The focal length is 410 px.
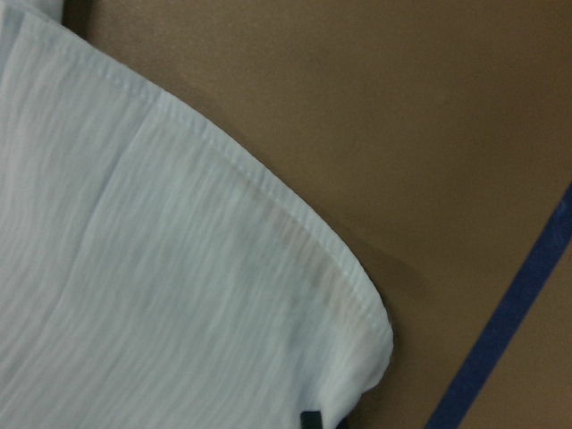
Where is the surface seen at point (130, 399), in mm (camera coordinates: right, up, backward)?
(-62, -75, -165)

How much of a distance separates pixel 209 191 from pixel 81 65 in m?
0.073

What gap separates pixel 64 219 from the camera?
16.7 centimetres

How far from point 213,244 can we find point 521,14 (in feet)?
0.463

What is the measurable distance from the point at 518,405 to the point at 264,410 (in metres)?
0.092

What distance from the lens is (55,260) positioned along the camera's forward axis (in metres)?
0.167

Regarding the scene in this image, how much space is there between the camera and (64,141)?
16.7cm

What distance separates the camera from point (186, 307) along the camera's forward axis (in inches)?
6.40

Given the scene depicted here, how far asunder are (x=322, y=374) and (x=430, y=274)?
0.054 metres

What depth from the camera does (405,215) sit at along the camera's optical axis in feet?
0.502

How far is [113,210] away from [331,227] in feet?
0.283

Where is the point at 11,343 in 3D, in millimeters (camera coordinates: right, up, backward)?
(-113, -53, -168)

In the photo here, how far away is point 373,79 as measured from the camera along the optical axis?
0.508 ft

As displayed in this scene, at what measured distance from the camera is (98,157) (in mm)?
165

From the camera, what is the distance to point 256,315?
0.515 feet

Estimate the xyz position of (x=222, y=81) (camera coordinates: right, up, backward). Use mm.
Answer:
(-25, 51, -161)

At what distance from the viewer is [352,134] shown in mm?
155

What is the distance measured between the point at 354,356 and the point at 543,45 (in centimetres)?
13.1
